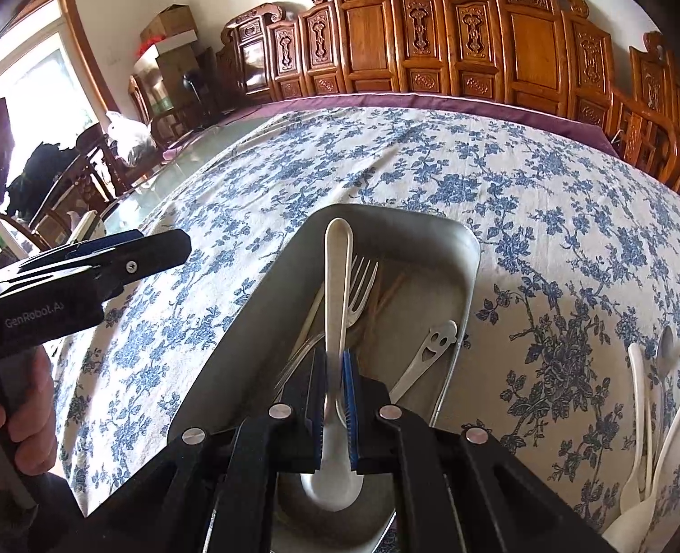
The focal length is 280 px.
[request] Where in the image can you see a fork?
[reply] x=358, y=282
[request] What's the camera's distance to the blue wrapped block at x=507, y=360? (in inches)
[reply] Can't see any blue wrapped block.
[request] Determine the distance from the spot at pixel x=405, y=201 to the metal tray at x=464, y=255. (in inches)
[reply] 4.9
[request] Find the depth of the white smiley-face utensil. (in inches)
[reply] 6.7
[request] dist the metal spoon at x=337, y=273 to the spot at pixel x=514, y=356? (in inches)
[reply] 5.1
